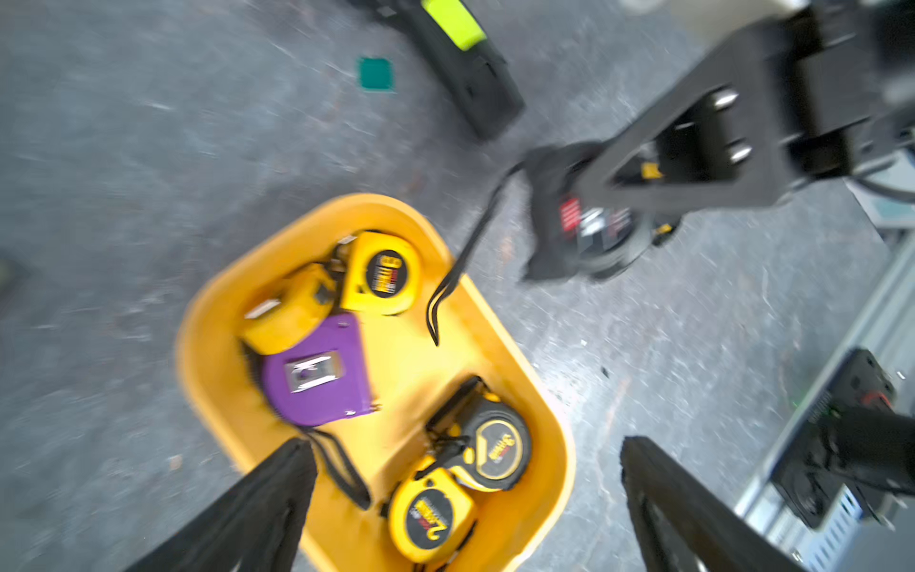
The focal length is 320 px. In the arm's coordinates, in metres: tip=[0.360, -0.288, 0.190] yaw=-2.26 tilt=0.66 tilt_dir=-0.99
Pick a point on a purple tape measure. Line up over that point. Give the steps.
Purple tape measure: pixel (316, 378)
Going straight down, the gripper lands at: (412, 379)
Gap right in the picture ≈ -0.068 m
Gap up in the picture ≈ 0.007 m
Picture right, in the arm's axes = (cos(yaw), sin(yaw)) = (cos(-2.26), sin(-2.26)) = (-0.636, -0.772)
Picture up, in the arm's axes = (-sin(yaw), cos(yaw)) = (0.772, -0.636)
Move = gap right × picture right + gap up × picture up = -0.068 × (-0.636, -0.772) + 0.007 × (0.772, -0.636) = (0.049, 0.048) m
New position = tip + move = (0.360, -0.288) + (0.049, 0.048) = (0.409, -0.240) m
Length of the move = √(0.049² + 0.048²) = 0.069 m
Lined up before the move (within 0.02 m)? 0.069 ≥ 0.02, so no
